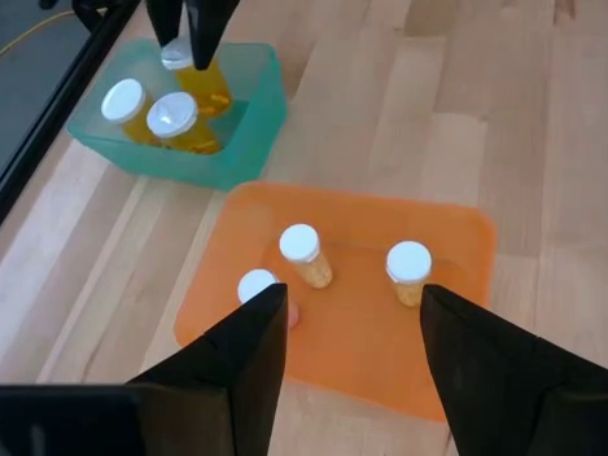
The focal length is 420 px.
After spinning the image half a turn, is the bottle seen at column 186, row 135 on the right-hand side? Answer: yes
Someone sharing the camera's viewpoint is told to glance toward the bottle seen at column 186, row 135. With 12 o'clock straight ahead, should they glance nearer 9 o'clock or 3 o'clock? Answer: 9 o'clock
